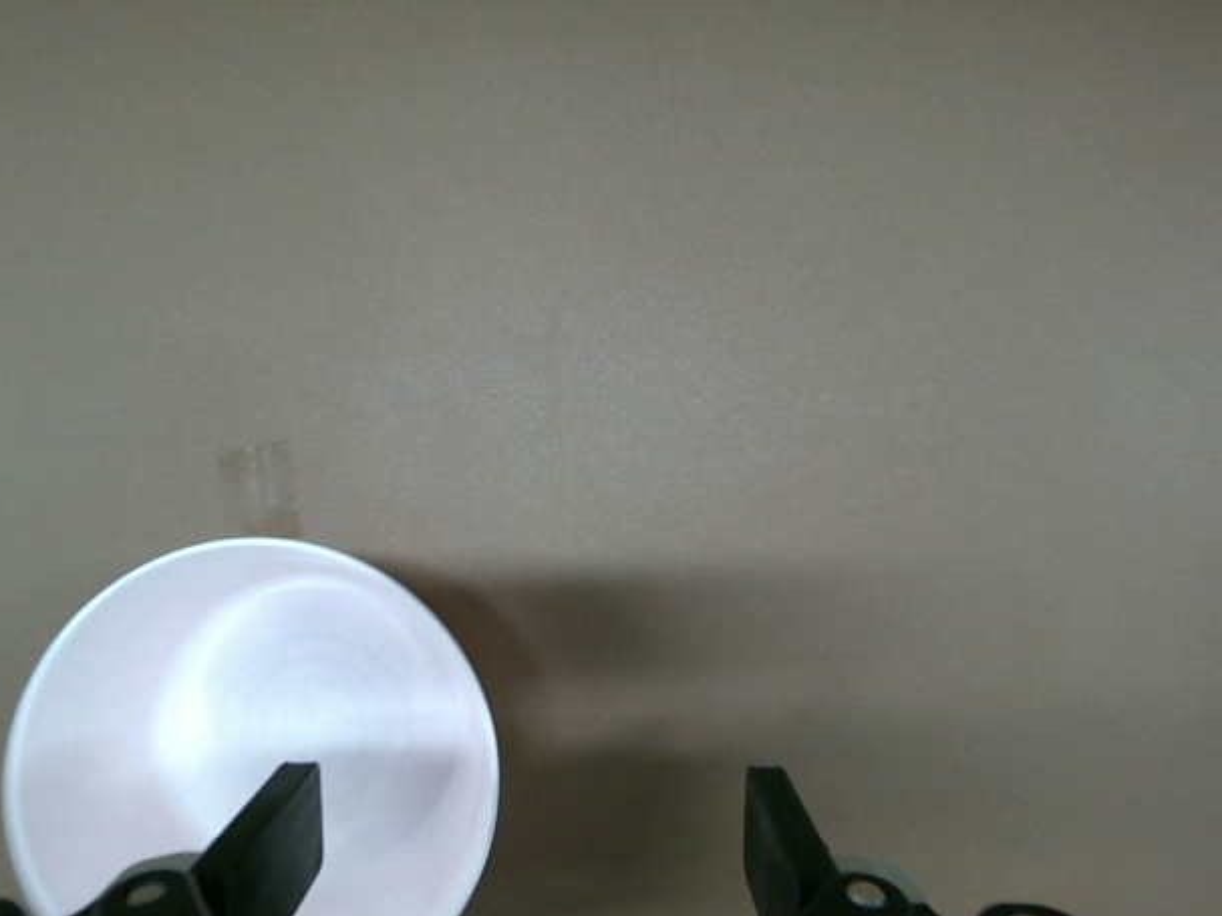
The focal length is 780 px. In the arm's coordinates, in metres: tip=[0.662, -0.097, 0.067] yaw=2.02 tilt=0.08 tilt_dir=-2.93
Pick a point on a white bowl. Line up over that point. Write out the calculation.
White bowl: pixel (236, 659)
Going straight down, the gripper lands at: (546, 696)
Gap right in the picture ≈ -0.092 m
Gap up in the picture ≈ 0.013 m
Picture right, in the arm's axes = (cos(yaw), sin(yaw)) = (cos(2.02), sin(2.02)) = (-0.434, 0.901)
Picture up, in the arm's axes = (-sin(yaw), cos(yaw)) = (-0.901, -0.434)
Move = gap right · picture right + gap up · picture up = -0.092 · (-0.434, 0.901) + 0.013 · (-0.901, -0.434) = (0.028, -0.089) m
New position = tip + move = (0.662, -0.097) + (0.028, -0.089) = (0.690, -0.186) m
Length of the move = √(0.028² + (-0.089)²) = 0.093 m
Lined up already (within 0.02 m)? 0.093 ≥ 0.02, so no
